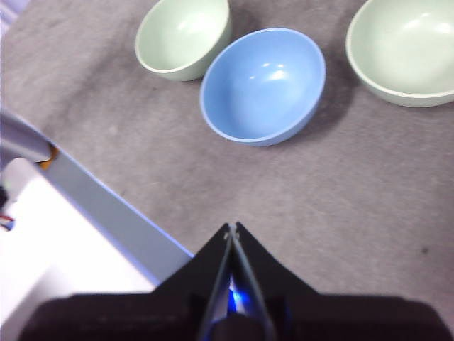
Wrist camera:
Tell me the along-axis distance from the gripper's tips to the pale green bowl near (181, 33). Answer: around 38.9 cm
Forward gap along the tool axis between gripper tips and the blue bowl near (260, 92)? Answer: around 28.7 cm
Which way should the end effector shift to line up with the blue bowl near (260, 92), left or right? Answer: right
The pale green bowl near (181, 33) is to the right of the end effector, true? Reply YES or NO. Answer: NO
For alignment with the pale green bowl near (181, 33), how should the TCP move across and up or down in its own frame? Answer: left 7.2 cm, up 8.7 cm
